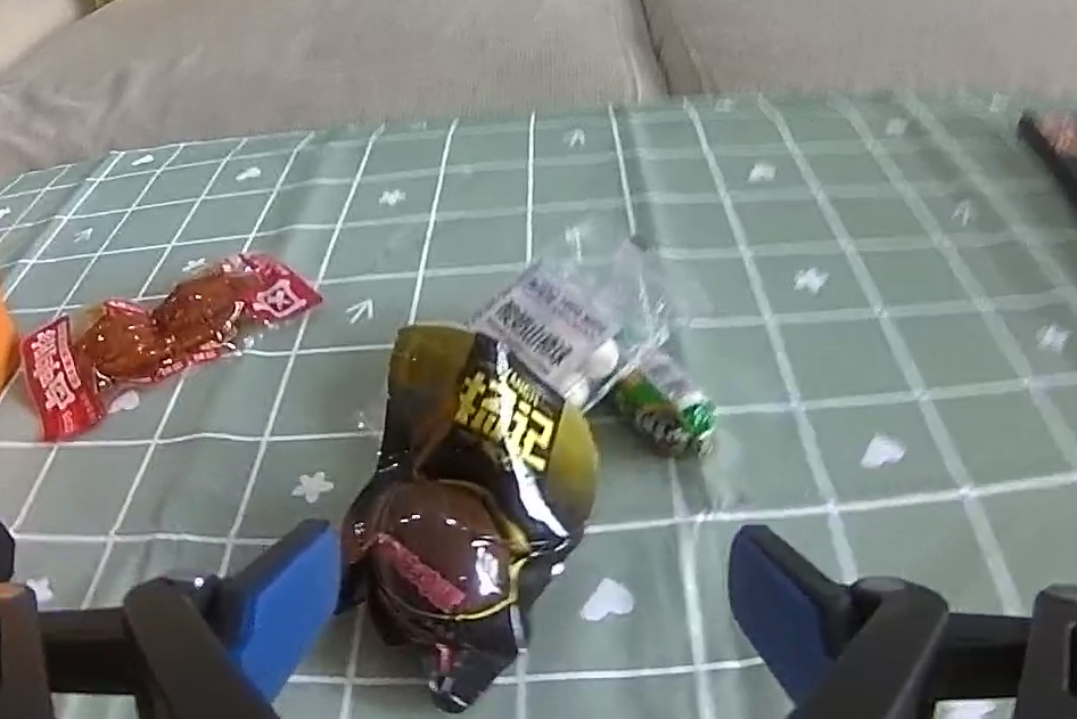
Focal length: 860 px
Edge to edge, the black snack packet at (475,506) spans 6 cm.
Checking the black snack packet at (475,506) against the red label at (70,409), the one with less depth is the black snack packet.
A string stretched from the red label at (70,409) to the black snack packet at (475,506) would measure 20 cm.
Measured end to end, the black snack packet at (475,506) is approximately 9 cm.
